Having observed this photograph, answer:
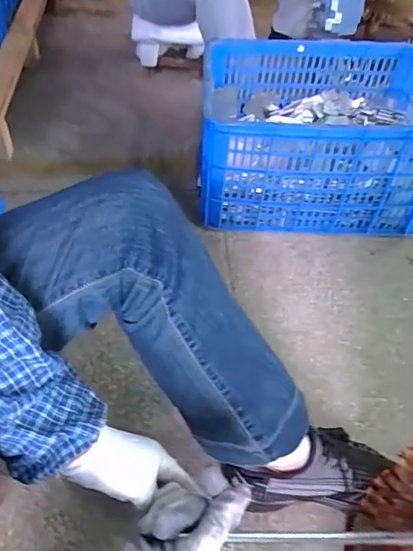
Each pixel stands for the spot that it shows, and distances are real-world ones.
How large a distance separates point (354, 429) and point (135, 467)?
1.386ft

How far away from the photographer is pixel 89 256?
0.386 metres

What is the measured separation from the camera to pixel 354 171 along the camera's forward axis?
0.883m

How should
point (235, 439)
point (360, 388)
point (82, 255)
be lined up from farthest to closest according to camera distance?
point (360, 388)
point (235, 439)
point (82, 255)

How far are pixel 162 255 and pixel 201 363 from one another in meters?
0.130

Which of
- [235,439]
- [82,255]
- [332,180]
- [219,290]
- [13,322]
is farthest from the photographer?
[332,180]

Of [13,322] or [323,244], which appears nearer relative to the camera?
[13,322]

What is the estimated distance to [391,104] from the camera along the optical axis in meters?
1.068

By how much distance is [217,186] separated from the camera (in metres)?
0.890

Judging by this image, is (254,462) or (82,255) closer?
(82,255)

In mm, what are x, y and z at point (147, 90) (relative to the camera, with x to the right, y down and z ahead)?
(-182, -553, 1362)

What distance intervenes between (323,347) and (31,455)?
558mm

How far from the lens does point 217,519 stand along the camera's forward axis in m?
0.382

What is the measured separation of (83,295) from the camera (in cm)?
39.2

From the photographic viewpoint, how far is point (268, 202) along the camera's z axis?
0.926 meters

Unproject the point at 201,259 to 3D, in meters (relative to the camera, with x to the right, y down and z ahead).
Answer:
(-0.007, -0.015, 0.453)

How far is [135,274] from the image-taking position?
0.408 meters

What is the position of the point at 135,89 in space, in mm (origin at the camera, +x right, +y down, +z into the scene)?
(-220, -562, 1374)

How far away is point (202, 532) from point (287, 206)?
0.674 metres

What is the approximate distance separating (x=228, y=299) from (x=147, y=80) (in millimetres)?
1091

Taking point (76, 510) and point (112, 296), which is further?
point (76, 510)

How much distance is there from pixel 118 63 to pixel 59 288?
120.5 centimetres

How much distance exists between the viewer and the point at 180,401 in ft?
1.782
